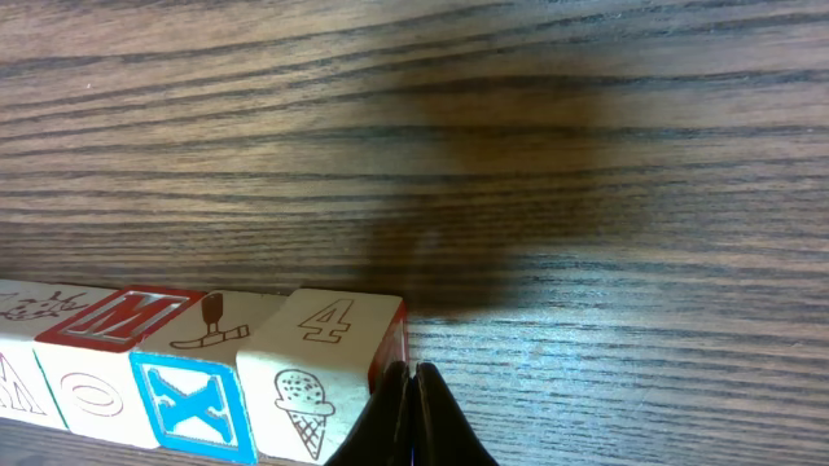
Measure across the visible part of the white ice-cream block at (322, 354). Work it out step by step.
Actual size ~ 4.3 cm
Opposite edges: (255, 442), (369, 294)
Apparent size = sqrt((369 - 255)**2 + (442 - 294)**2) = 187 px
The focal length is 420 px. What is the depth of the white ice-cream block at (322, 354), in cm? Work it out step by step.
Distance = focal length * actual size / apparent size = 420 * 4.3 / 187 = 9.7 cm
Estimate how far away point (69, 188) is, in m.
0.12
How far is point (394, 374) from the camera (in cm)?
8.5
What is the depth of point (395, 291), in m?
0.11
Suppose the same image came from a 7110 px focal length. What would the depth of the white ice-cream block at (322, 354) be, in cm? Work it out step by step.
Distance = focal length * actual size / apparent size = 7110 * 4.3 / 187 = 163.5 cm
